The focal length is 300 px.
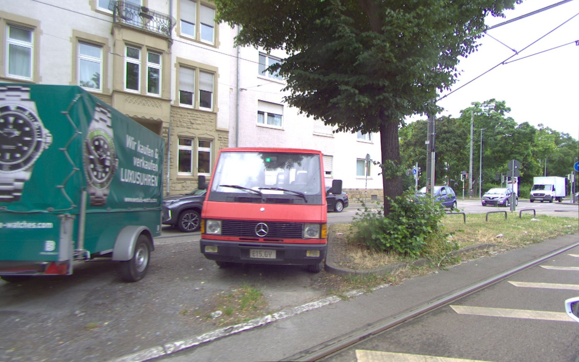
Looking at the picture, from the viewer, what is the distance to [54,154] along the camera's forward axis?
3.07 metres

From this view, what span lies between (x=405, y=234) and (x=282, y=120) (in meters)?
15.0

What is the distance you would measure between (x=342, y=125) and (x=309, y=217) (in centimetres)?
393

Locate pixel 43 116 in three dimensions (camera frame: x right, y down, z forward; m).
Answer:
(-2.56, -0.66, 3.06)

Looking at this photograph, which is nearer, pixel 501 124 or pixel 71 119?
pixel 71 119

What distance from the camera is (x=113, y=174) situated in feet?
13.1

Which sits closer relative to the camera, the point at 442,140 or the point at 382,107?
the point at 382,107

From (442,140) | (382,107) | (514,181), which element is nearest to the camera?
(382,107)

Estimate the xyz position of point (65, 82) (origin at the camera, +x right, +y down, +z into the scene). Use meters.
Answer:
(-2.36, -1.01, 3.10)

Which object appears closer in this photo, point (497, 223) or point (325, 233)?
point (325, 233)

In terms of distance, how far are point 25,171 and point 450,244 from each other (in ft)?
22.9

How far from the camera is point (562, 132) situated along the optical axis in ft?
202

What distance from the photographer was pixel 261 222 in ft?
13.0

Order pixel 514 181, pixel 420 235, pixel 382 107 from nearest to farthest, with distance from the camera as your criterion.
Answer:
pixel 420 235 → pixel 382 107 → pixel 514 181

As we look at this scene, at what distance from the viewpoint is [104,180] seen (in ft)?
12.6

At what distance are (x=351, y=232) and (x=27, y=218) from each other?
5472 mm

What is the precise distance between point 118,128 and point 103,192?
0.92 metres

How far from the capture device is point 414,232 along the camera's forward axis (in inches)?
218

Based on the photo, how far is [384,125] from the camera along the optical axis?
621cm

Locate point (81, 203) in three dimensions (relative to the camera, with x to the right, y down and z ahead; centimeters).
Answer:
(-232, 21, 327)

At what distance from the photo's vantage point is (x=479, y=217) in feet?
37.6

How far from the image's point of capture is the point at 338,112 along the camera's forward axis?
19.5 feet

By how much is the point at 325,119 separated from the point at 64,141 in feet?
17.2
